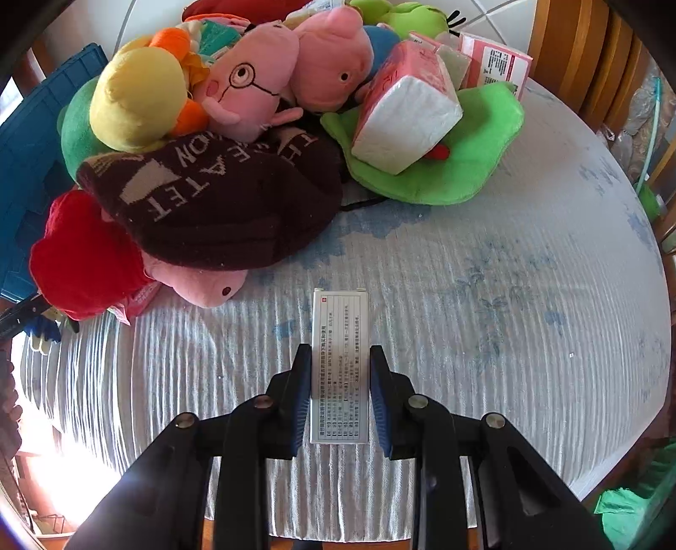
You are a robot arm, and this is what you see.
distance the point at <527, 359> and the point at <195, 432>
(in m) 0.199
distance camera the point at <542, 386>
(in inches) 5.3
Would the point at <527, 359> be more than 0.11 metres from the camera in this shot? yes
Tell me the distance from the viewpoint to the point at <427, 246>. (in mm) 188
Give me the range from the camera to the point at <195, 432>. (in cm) 6.0
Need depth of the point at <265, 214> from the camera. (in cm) 16.0
